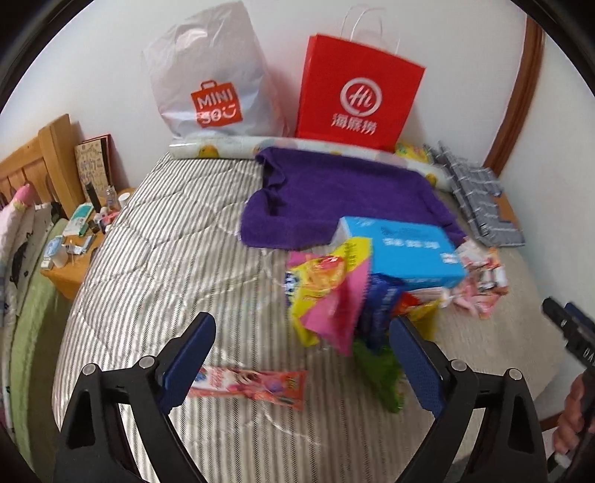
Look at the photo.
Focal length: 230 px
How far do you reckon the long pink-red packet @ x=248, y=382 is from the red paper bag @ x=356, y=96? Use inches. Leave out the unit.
19.5
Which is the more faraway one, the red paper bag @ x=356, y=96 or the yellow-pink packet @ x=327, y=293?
red paper bag
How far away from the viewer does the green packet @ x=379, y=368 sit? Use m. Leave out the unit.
0.168
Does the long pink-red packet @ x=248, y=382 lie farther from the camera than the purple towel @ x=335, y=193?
no
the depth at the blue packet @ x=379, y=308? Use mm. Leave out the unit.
161
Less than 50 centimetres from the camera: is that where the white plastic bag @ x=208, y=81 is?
yes
